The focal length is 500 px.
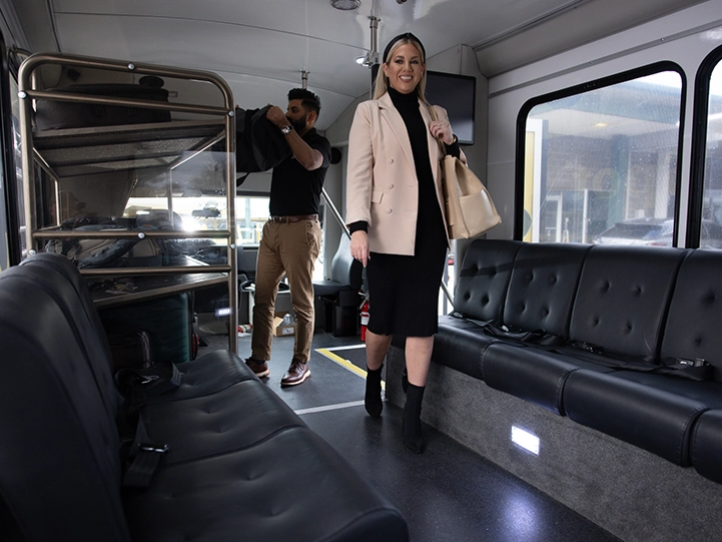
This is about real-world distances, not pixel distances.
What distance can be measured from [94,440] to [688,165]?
289cm

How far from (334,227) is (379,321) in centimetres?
406

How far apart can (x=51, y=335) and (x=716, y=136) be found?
2.92 m

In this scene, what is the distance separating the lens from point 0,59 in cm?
251

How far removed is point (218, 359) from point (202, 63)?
10.3ft

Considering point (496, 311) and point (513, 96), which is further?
point (513, 96)

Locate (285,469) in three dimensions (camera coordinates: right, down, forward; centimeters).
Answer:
(-18, 47, 118)

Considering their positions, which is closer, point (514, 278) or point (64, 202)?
point (64, 202)

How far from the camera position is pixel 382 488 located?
79.6 inches

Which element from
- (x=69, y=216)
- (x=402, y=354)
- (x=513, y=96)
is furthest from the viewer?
(x=513, y=96)

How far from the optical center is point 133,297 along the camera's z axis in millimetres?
2215

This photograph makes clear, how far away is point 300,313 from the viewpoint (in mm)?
3454

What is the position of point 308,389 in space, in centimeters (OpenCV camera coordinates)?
(-34, 77, 329)

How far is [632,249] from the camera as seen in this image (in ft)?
8.03

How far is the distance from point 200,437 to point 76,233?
1.18 meters

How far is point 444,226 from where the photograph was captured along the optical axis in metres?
2.34

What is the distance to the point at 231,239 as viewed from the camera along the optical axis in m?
2.40

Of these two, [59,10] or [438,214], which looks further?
[59,10]

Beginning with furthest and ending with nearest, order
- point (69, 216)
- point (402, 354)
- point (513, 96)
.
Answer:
point (513, 96) > point (402, 354) > point (69, 216)

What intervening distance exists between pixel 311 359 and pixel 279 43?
249 cm

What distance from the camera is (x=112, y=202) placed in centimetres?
234

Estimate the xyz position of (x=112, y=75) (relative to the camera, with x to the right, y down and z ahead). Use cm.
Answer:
(-110, -87, 222)

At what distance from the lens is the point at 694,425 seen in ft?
4.88
